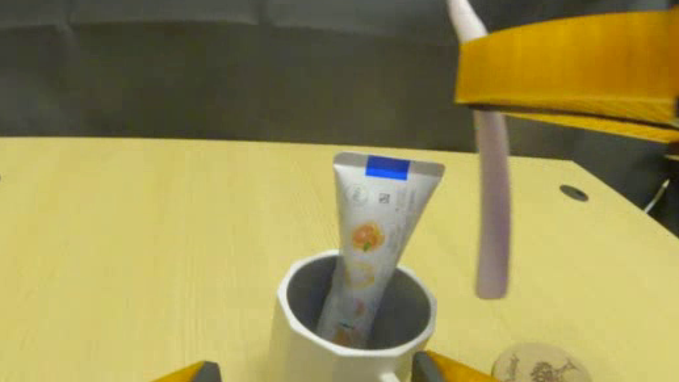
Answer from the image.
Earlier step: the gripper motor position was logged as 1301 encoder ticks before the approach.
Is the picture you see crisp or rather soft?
Rather soft and slightly blurry.
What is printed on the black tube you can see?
The tube is actually white, and it has pictures of orange fruit printed on it.
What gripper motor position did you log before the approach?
I logged a gripper motor position of 1301 encoder ticks.
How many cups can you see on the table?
Just one.
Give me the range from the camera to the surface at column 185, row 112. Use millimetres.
589 mm.
